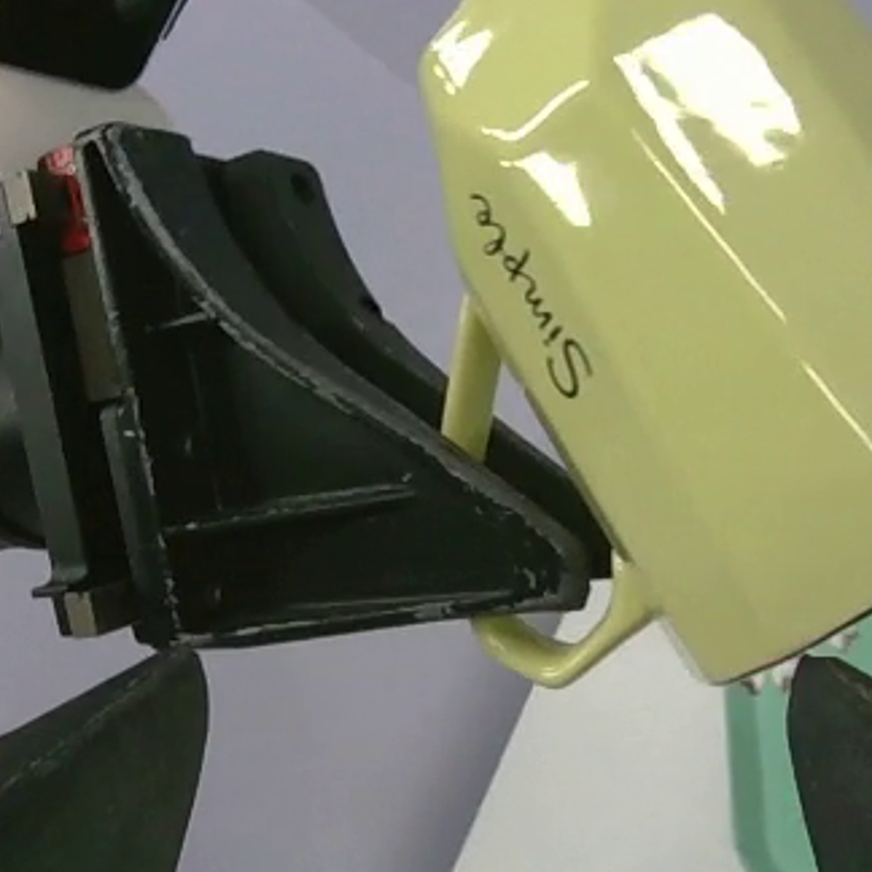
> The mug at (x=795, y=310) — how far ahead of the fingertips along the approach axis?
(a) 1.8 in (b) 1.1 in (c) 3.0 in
(b)
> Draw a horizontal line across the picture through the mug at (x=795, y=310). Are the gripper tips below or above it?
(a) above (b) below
(b)
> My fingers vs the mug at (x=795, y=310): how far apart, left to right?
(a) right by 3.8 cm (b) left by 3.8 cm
(a)
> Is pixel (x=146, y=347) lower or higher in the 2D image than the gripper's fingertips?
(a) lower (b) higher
(b)
